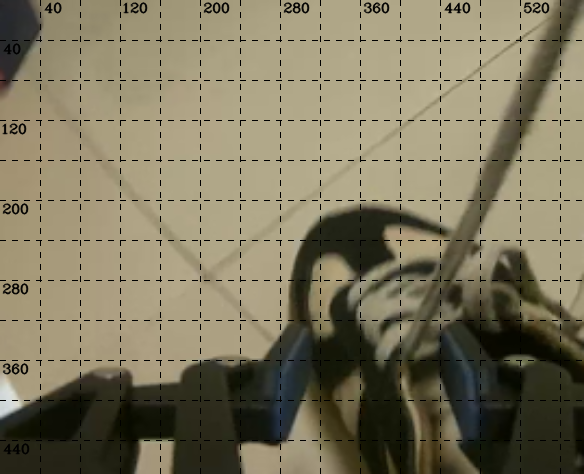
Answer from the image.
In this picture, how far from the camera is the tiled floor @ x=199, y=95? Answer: 46.0 cm.
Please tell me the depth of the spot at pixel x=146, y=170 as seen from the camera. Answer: 40.9 cm.
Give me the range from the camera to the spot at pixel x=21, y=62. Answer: 63.3 cm.
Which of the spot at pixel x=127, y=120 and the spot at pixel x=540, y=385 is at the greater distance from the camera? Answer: The spot at pixel x=127, y=120.
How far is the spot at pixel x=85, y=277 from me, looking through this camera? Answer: 35.0 cm.
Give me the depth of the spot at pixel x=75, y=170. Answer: 43.5 cm.
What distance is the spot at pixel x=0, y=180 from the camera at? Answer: 46.2 cm.
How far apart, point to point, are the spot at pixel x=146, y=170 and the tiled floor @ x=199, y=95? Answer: 9.1 cm.
